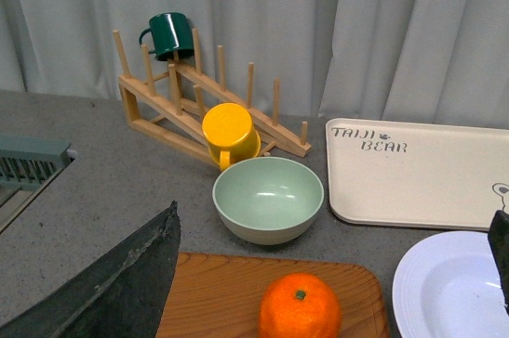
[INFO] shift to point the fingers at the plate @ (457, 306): Right: 162 millimeters, then down: 275 millimeters
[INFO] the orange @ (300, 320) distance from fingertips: 229 millimeters
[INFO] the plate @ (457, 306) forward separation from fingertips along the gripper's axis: 183 millimeters
